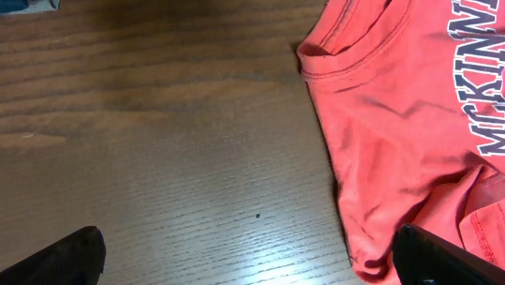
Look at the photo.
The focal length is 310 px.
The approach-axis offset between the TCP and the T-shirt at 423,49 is eighteen centimetres.
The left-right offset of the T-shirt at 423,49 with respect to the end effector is fourteen centimetres to the right.
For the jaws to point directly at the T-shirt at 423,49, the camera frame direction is up.
